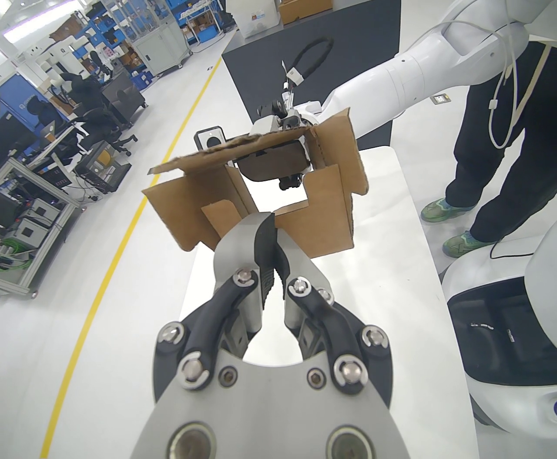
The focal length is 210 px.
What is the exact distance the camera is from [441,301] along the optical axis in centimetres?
36.7

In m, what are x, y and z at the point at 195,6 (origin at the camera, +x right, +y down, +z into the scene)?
(-1.873, -5.560, 4.674)

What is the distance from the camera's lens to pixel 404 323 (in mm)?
372

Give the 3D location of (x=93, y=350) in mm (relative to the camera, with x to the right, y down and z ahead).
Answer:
(-1273, 850, 1399)

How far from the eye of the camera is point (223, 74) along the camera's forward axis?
3297mm

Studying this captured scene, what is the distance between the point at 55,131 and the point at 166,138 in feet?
3.934

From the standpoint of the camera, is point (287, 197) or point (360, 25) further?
point (360, 25)

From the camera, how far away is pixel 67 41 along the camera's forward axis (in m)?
2.821

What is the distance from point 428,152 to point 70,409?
9.657 feet

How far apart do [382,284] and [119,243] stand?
7.278ft

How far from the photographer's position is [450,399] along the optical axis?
0.970 feet

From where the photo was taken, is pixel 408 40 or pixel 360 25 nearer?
pixel 360 25

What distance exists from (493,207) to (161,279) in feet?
6.238

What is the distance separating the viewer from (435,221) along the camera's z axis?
1.075m

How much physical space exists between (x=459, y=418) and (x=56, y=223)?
132.73 inches

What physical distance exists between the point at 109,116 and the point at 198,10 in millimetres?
4492

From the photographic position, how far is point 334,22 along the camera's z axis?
749 mm

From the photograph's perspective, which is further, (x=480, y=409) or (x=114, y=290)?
(x=114, y=290)

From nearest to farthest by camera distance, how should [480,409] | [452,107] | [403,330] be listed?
[403,330], [480,409], [452,107]

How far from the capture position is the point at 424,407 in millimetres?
304

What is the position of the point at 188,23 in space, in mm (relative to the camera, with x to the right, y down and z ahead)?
(-2143, -5420, 5005)

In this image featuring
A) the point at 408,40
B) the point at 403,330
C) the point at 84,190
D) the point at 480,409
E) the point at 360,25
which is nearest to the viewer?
the point at 403,330

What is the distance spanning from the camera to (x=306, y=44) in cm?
81.8
